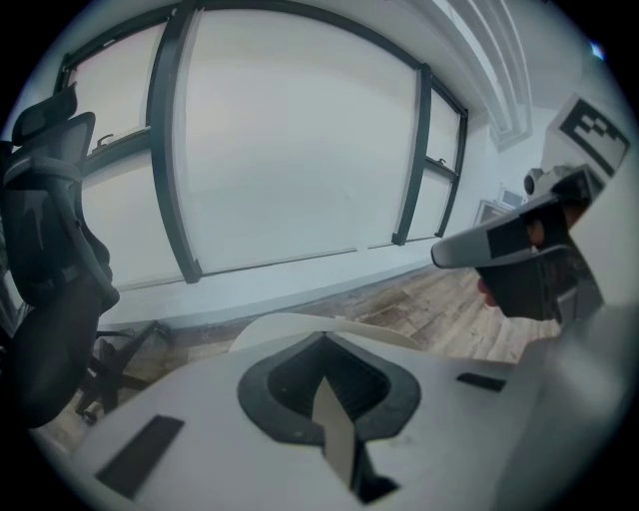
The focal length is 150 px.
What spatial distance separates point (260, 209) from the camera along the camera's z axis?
0.777 metres

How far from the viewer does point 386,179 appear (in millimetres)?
1007

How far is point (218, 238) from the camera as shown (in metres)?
0.752

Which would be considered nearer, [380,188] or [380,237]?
[380,188]

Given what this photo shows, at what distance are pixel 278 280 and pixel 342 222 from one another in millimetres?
587

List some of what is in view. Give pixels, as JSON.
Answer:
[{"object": "window wall", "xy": [290, 150]}]

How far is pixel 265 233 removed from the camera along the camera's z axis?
0.852 meters

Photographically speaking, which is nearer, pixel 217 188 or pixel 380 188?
pixel 217 188

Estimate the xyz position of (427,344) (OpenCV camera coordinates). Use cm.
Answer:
(51.0, 42.8, 56.6)

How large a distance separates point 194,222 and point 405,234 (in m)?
1.598

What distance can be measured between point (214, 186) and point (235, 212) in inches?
6.83

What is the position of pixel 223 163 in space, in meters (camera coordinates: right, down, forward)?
(-0.480, -0.454, 0.595)

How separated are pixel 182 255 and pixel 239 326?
0.485 metres

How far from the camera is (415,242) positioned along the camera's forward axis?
1461 mm

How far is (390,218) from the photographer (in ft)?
3.965

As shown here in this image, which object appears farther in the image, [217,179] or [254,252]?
[254,252]

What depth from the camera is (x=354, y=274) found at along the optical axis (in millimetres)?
907

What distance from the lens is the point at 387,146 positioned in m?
0.880
